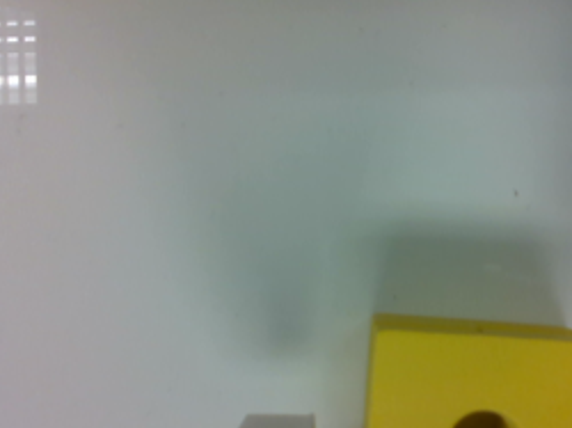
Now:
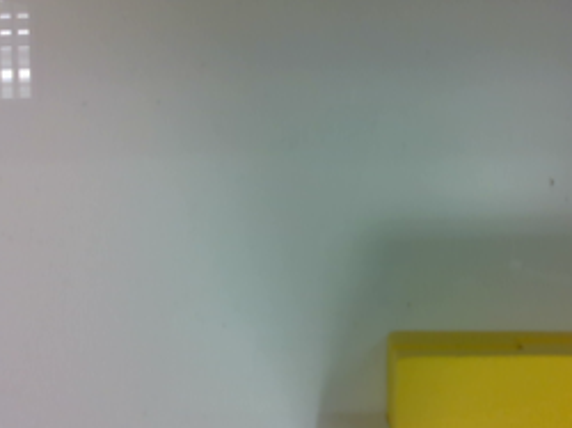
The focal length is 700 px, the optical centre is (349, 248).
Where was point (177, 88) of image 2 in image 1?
[171, 97]
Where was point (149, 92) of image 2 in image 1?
[146, 101]
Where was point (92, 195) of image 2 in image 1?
[90, 193]
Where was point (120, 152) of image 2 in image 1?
[117, 154]
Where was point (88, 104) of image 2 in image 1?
[88, 109]
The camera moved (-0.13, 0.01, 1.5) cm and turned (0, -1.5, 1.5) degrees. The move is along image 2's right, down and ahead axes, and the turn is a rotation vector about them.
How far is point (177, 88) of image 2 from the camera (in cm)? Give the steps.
Same point in image 1: (171, 97)
Lens distortion: small
Corrected for the turn = (171, 97) rotated by (0, 1.5, -1.5) degrees = (187, 102)
Disparity in y = 102 - 88 = 14 px
Pixels from centre = 102 - 248 = -146 px
Depth = (focal length * move down - pixels from centre * move ahead) / disparity = (700 * 0.01 - (-146) * 1.5) / 14 = (7 - (-219)) / 14 = 226 / 14 = 16.1 cm
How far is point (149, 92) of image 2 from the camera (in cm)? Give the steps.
Same point in image 1: (146, 101)
Lens distortion: small
Corrected for the turn = (146, 101) rotated by (0, 1.5, -1.5) degrees = (162, 107)
Disparity in y = 107 - 92 = 15 px
Pixels from centre = 107 - 248 = -141 px
Depth = (focal length * move down - pixels from centre * move ahead) / disparity = (700 * 0.01 - (-141) * 1.5) / 15 = (7 - (-211.5)) / 15 = 218.5 / 15 = 14.6 cm
